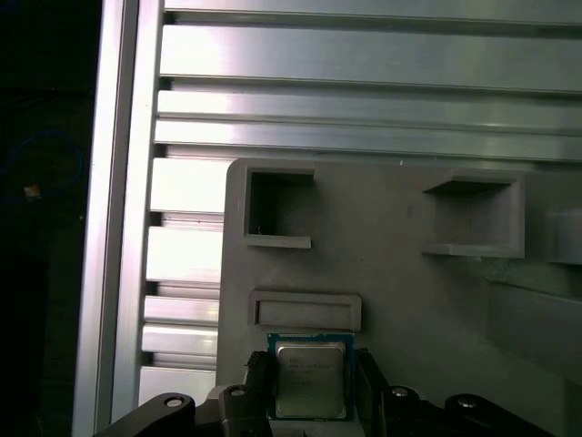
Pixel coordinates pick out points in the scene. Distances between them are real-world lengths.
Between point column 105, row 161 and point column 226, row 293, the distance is 10.5cm.
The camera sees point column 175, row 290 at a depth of 20.9cm.
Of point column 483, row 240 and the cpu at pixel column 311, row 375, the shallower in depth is the cpu at pixel column 311, row 375.
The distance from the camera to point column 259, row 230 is 18.1cm.
